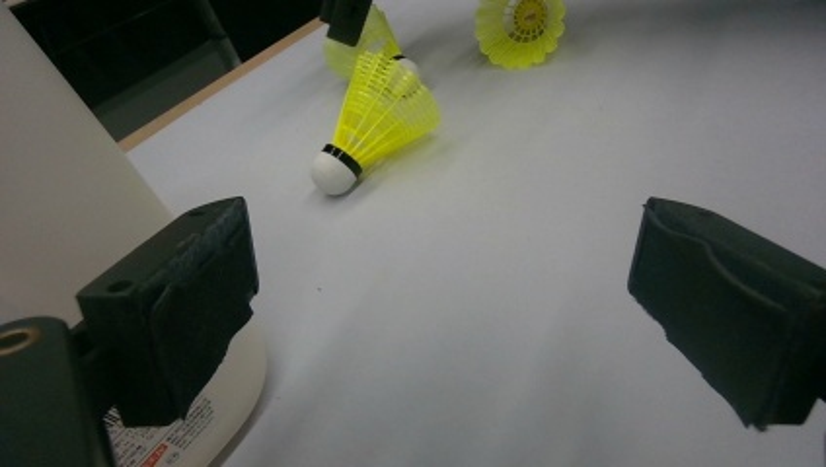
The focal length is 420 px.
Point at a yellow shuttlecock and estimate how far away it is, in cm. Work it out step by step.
Pixel: (521, 28)
Opposite edges: (476, 34), (560, 34)
Apparent size = 560 - 476 = 84 px
Real size ~ 6.2 cm
Distance from the camera = focal length * real size / apparent size = 420 * 6.2 / 84 = 31.0 cm
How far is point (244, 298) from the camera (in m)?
0.090
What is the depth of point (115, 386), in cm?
6.6
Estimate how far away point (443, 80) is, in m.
0.338
